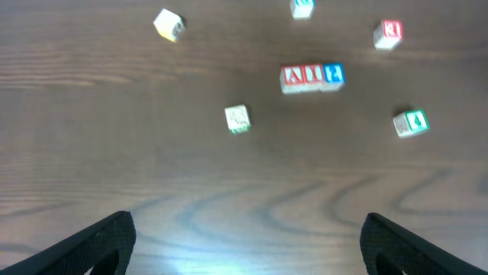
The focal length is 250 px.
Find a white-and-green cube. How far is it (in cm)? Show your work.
Pixel: (410, 121)
Edges: (408, 111), (414, 134)
Apparent span = √((414 − 408)² + (134 − 111)²) = 24 px
Physical span ≈ 3.5 cm
Depth = focal length × physical span / apparent span = 250 × 3.5 / 24 = 36.5 cm
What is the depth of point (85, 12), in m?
0.42
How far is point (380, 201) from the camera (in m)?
0.36
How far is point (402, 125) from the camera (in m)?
0.37
